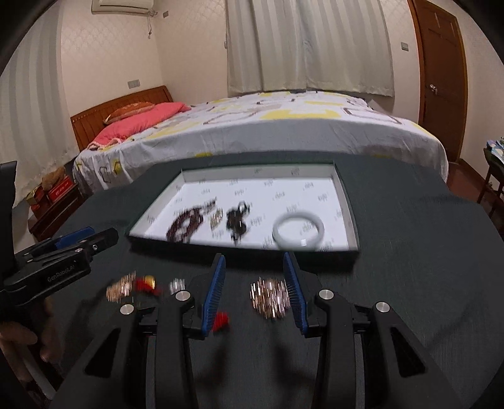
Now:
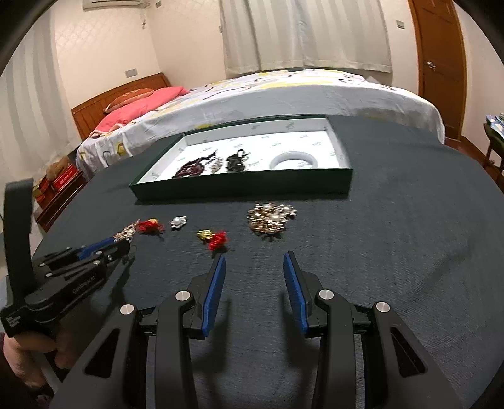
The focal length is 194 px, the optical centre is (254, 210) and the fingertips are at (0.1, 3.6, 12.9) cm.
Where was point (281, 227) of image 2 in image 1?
[284, 313]
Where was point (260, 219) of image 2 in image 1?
[262, 301]
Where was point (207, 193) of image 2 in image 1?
[207, 258]
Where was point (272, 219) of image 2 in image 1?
[275, 301]
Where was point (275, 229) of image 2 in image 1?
[278, 315]
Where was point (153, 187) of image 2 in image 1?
[149, 242]
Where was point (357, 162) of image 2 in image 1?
[364, 227]
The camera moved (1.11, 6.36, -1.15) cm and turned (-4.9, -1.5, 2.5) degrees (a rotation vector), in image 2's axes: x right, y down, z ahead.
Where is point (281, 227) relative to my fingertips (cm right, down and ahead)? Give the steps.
Match in image 1: (284, 313)
Lens distortion: too large to triangulate
Depth by eye ≈ 18.2 cm
Right of the camera = (x − centre x) × depth ÷ focal length = (281 − 254) × 18.2 ÷ 194 = 2.5 cm
Down from the camera = (y − centre y) × depth ÷ focal length = (227 − 210) × 18.2 ÷ 194 = 1.6 cm
Offset = (right, down, depth) − fingertips = (2.5, 1.6, 18.2) − (0.1, 3.6, 12.9) = (2.4, -2.0, 5.3) cm
Between the fingers? no
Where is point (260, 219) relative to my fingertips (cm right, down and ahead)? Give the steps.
Match in image 1: (262, 301)
Lens distortion: too large to triangulate
Depth by eye ≈ 19.7 cm
Right of the camera = (x − centre x) × depth ÷ focal length = (260 − 254) × 19.7 ÷ 194 = 0.6 cm
Down from the camera = (y − centre y) × depth ÷ focal length = (219 − 210) × 19.7 ÷ 194 = 0.9 cm
Offset = (right, down, depth) − fingertips = (0.6, 0.9, 19.7) − (0.1, 3.6, 12.9) = (0.5, -2.7, 6.8) cm
Between the fingers? no
